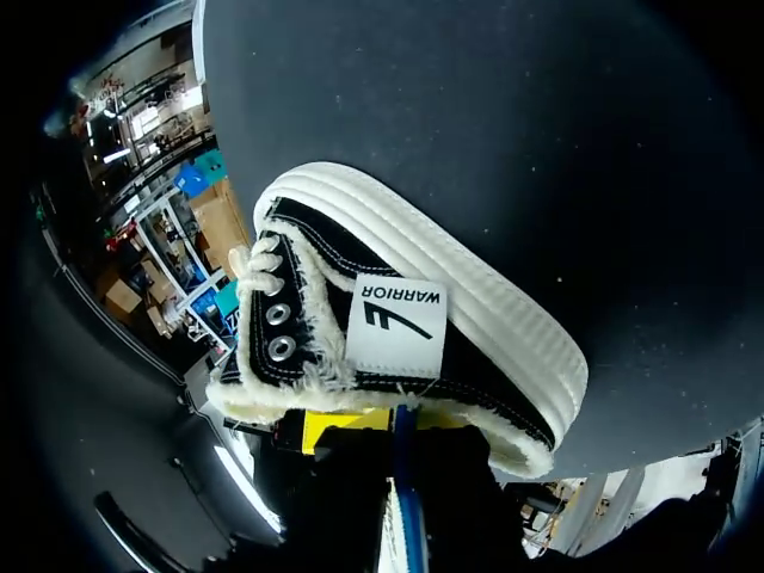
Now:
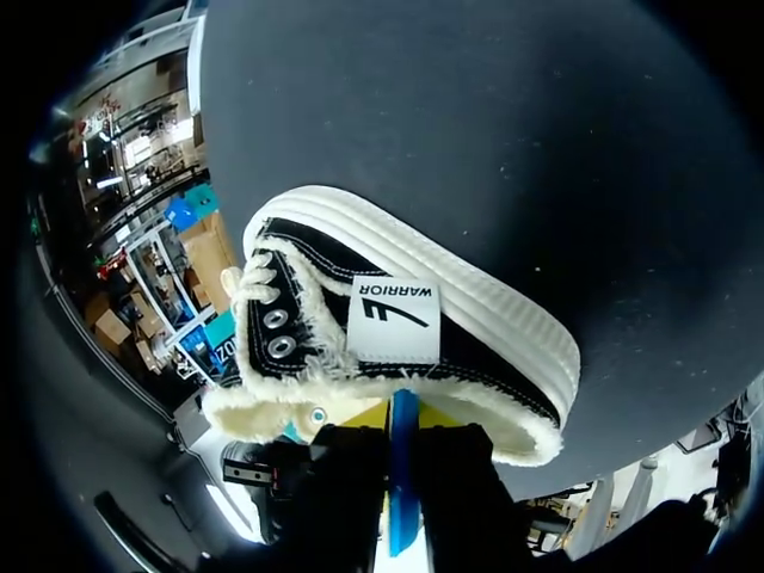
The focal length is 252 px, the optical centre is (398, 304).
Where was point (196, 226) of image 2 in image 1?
[206, 192]
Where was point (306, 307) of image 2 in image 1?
[308, 304]
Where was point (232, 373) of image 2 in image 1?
[233, 368]
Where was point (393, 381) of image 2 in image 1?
[389, 396]
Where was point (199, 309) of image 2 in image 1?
[211, 272]
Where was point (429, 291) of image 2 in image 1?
[437, 297]
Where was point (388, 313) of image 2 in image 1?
[390, 320]
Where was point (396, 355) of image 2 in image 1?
[396, 367]
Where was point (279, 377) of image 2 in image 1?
[277, 385]
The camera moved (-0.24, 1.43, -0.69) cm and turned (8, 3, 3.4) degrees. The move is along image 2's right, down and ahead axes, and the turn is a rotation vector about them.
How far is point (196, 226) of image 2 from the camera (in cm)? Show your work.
Same point in image 1: (206, 192)
Lens distortion: too large to triangulate
Depth ≈ 71.6 cm
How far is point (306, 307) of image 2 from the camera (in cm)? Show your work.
Same point in image 1: (308, 304)
Lens distortion: small
With the camera's turn undone = (308, 304) rotated by (-8, -3, -3.4) degrees = (293, 346)
Shift in y = 346 - 307 = 39 px
Pixels from centre = 346 - 304 = 42 px
Depth = (focal length × move down - pixels from centre × move ahead) / shift = (252 × 1.43 - 42 × (-0.69)) / 39 = (360.36 - (-28.98)) / 39 = 389.34 / 39 = 10.0 cm
